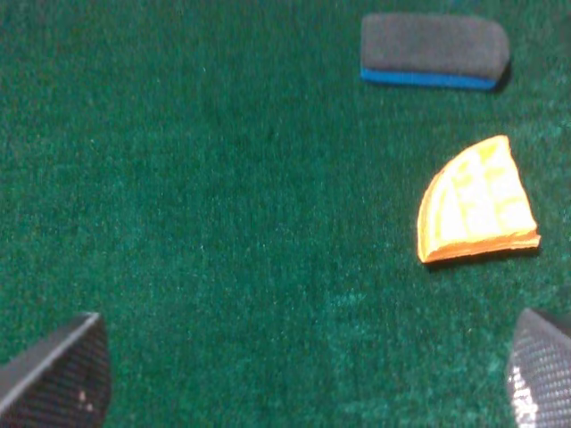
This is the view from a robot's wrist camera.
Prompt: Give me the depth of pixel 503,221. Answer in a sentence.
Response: Pixel 503,221 has a depth from the camera of 383 millimeters.

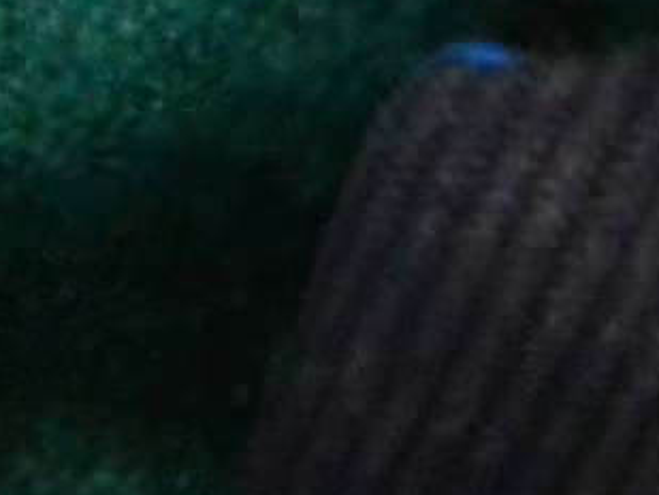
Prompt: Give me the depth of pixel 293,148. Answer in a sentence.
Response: Pixel 293,148 has a depth from the camera of 98 millimeters.

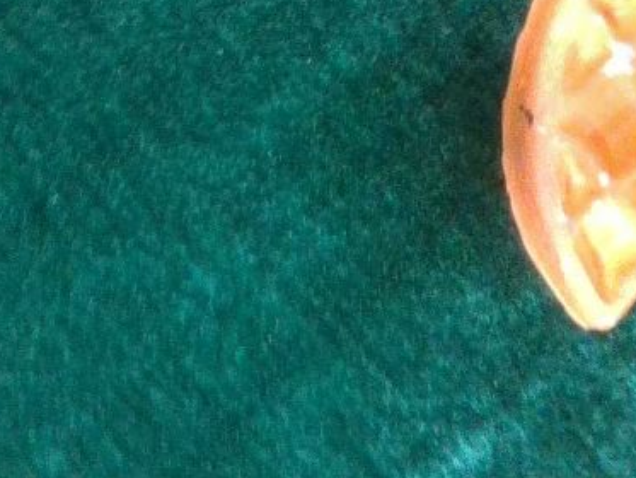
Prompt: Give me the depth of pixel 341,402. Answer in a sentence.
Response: Pixel 341,402 has a depth from the camera of 301 millimeters.

